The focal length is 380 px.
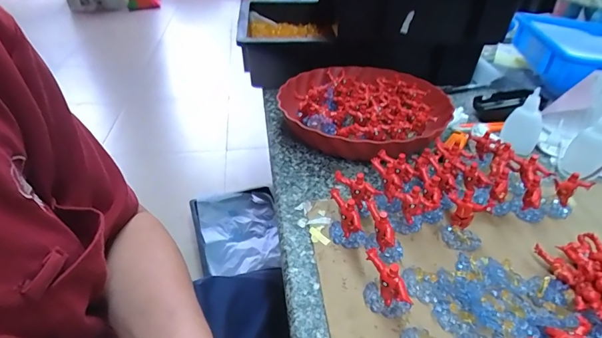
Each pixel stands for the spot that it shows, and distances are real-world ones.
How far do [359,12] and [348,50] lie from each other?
2.98 inches

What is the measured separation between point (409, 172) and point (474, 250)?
102 millimetres

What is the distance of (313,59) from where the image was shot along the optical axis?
695mm

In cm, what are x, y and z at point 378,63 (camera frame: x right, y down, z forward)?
(13.4, -18.3, 66.0)

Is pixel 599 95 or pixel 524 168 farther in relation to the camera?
pixel 599 95

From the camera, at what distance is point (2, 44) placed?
0.711 feet

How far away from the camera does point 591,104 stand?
558 mm

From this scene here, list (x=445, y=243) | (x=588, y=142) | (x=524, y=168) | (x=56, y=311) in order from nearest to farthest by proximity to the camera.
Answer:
(x=56, y=311)
(x=445, y=243)
(x=524, y=168)
(x=588, y=142)

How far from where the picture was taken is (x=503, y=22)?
563 millimetres

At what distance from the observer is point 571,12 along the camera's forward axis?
909 millimetres

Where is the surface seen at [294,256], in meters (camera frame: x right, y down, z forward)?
(-0.007, 0.085, 0.371)

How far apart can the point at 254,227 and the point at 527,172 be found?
1.018m

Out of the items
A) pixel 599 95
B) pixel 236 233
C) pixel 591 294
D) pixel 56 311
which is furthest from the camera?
pixel 236 233

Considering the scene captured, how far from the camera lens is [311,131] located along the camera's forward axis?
1.560ft

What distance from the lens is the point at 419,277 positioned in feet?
1.108

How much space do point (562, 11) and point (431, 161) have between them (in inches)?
31.82

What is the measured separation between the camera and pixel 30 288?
0.195 m

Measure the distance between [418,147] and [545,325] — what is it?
0.242 m

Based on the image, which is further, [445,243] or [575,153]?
[575,153]

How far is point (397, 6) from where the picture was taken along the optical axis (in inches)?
21.31

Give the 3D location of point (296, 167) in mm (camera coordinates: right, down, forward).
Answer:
(-6, -2, 494)

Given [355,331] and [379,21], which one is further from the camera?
[379,21]

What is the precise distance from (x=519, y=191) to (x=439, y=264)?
0.174 meters
